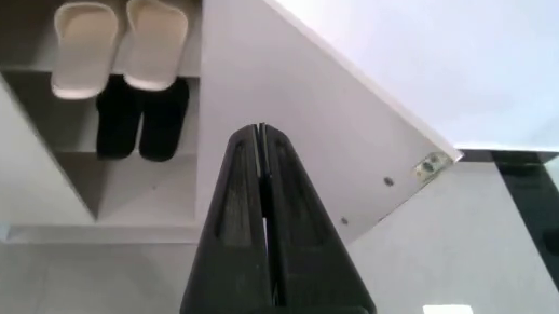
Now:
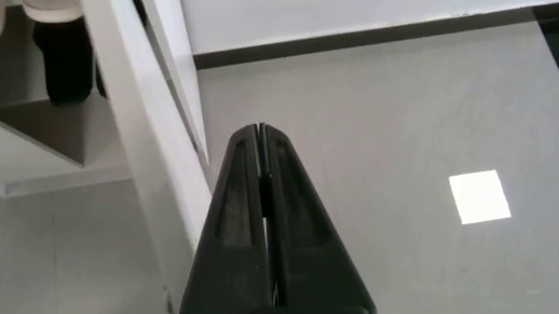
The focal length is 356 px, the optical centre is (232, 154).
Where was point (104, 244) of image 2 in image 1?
[89, 306]
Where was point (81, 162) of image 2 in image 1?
[95, 216]
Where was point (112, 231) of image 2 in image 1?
[101, 294]
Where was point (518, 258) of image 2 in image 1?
out of view
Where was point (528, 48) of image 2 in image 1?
[492, 186]
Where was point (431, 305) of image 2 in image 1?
out of view
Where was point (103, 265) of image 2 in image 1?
out of view
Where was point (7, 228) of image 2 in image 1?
out of view
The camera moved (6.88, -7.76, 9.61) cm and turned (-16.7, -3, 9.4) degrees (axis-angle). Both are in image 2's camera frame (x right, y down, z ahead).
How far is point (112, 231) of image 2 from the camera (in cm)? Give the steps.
Same point in image 1: (101, 294)
Lens distortion: small
Corrected for the turn = (101, 294) rotated by (16.7, 3, -9.4) degrees = (145, 199)
Disparity in x = 145 - 112 = 33 px
Pixels from centre = 145 - 232 = -87 px
Depth = (focal length * move right - pixels from centre * move ahead) / disparity = (356 * 6.88 - (-87) * 9.61) / 33 = (2449.28 - (-836.07)) / 33 = 3285.35 / 33 = 99.6 cm
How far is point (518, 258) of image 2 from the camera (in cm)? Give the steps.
Same point in image 1: out of view, so can't triangulate
Depth ~ 99.7 cm
